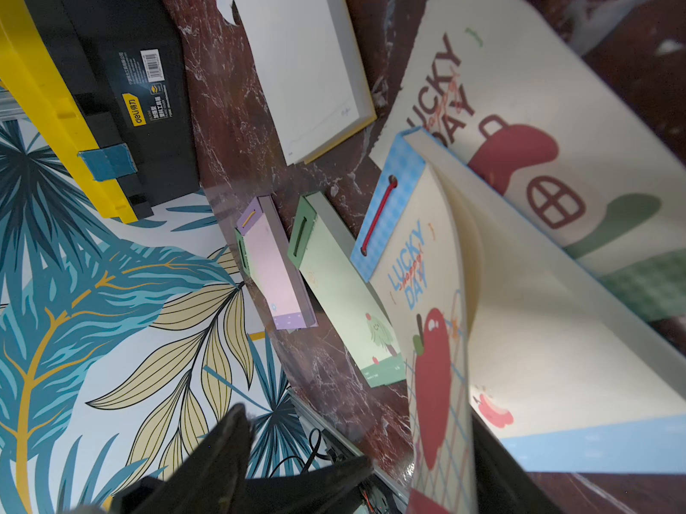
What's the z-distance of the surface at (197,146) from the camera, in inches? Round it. 20 in
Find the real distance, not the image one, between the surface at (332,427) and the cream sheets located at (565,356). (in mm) 475 mm
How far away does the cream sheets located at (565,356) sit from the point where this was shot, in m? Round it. 0.10 m
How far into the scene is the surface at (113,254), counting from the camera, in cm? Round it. 59 cm
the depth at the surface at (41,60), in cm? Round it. 29 cm
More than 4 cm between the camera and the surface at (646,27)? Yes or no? Yes
